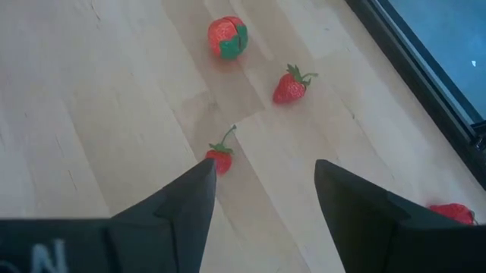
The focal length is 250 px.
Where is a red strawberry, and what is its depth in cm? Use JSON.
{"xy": [222, 152], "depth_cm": 24.8}
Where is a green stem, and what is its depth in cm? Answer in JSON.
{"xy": [233, 127], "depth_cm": 26.6}
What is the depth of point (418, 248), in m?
0.05
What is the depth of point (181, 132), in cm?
25.6
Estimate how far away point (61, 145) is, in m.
0.23
